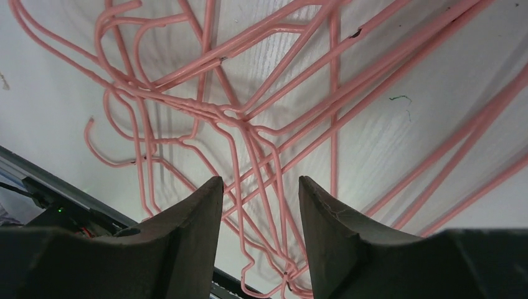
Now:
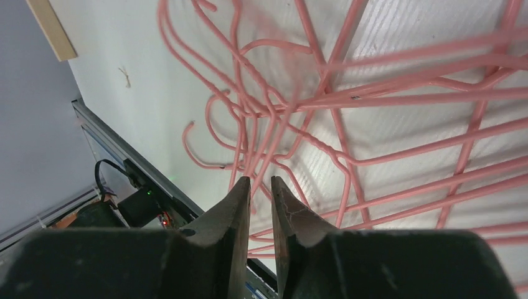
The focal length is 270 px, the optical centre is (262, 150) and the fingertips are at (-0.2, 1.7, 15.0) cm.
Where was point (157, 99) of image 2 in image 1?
[47, 99]
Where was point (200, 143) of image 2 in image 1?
[107, 141]
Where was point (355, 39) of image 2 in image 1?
[222, 2]
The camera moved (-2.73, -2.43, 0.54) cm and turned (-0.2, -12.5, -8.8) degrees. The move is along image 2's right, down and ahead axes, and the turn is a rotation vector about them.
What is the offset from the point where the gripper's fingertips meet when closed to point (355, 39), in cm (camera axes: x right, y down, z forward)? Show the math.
Same point in image 1: (222, 2)
Lens distortion: small
With the camera's turn undone = (222, 2) rotated by (0.2, 12.5, 8.8) degrees = (304, 1)
Shift in x = 304 − 355 = -51 px
Pixels from centre = 304 − 262 = 42 px
Depth = (focal length × move right − pixels from centre × move ahead) / shift = (270 × (-2.73) − 42 × 0.54) / (-51) = (-737.1 − 22.68) / (-51) = -759.78 / (-51) = 14.9 cm
Right of the camera = (x − centre x) × depth / focal length = (355 − 262) × 14.9 / 270 = 5.1 cm
Down from the camera = (y − centre y) × depth / focal length = (39 − 150) × 14.9 / 270 = -6.1 cm
From the fingertips = (right, down, depth) − fingertips = (5.1, -6.1, 14.9) − (-0.2, 1.7, 15.0) = (5.3, -7.8, -0.1) cm
Between the fingers? no
